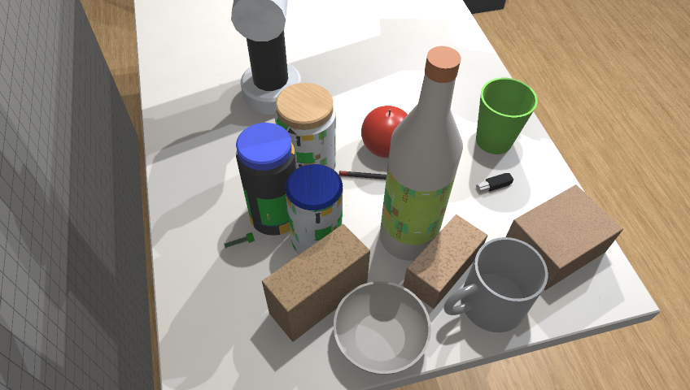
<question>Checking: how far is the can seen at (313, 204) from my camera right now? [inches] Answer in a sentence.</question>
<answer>The distance from the camera to the can seen at (313, 204) comes out to 24.4 in.</answer>
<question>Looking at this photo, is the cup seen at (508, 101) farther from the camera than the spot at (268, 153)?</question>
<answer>yes</answer>
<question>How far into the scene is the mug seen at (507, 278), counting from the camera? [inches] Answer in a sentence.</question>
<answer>Seen from the camera, the mug seen at (507, 278) lies at a depth of 27.5 in.</answer>
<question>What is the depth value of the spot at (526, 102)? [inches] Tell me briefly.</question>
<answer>The spot at (526, 102) is at a depth of 31.0 in.</answer>
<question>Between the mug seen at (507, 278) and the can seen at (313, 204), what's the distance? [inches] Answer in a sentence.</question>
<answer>The actual distance between the mug seen at (507, 278) and the can seen at (313, 204) is close to 10.6 in.</answer>
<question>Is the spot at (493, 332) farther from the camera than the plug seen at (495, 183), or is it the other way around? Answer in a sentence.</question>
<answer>Between the spot at (493, 332) and the plug seen at (495, 183), the object deeper in the scene is the plug seen at (495, 183).</answer>
